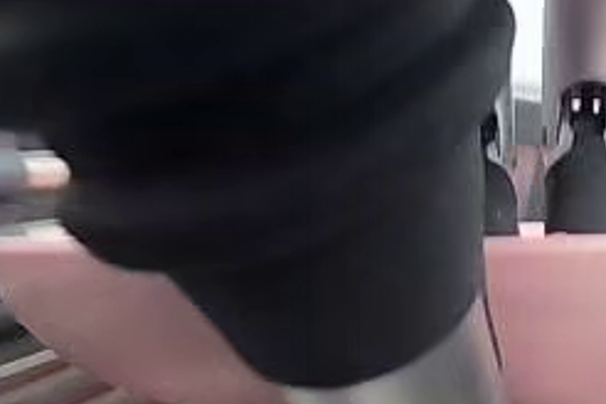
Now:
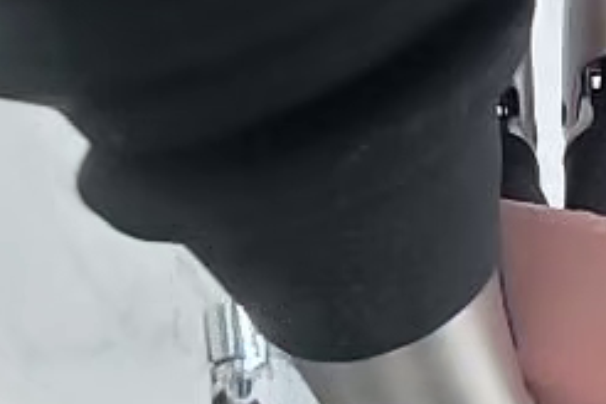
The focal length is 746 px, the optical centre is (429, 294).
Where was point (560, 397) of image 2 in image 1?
moved
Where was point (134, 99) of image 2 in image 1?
on the gripper
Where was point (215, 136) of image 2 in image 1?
on the gripper
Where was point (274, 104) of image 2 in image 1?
on the gripper
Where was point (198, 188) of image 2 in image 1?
on the gripper
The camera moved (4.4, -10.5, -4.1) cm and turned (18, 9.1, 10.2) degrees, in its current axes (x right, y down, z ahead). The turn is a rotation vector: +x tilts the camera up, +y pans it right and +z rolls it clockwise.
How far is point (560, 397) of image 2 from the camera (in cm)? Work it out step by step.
In image 1: it moved, so can't triangulate
Depth by eye ≈ 11.1 cm
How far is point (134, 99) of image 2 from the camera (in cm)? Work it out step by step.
In image 1: it moves with the camera, so can't triangulate
Depth by eye ≈ 6.3 cm
